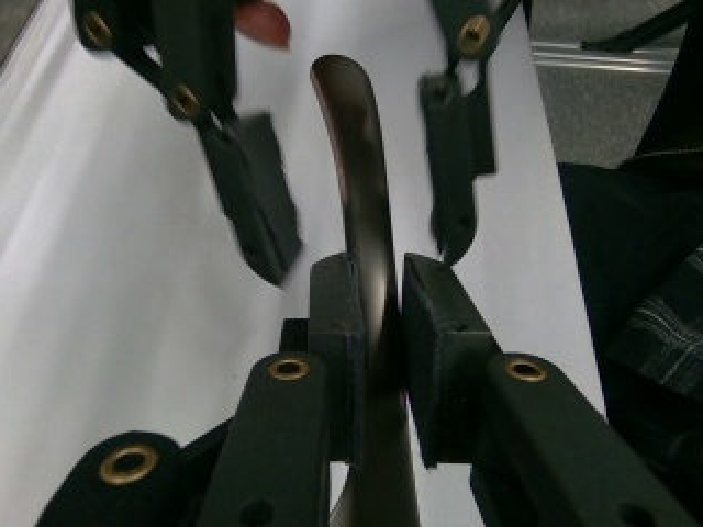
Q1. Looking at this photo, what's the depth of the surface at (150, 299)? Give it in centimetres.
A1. around 18.3 centimetres

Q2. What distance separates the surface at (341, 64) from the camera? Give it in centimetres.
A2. around 13.1 centimetres

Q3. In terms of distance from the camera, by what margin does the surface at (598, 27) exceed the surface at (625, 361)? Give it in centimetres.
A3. around 106.8 centimetres

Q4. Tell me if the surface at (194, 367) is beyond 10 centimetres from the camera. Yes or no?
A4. yes

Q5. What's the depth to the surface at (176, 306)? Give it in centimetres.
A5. around 18.2 centimetres

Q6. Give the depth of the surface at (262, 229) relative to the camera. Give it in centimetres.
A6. around 12.4 centimetres

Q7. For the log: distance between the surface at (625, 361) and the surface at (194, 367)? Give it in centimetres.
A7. around 22.4 centimetres

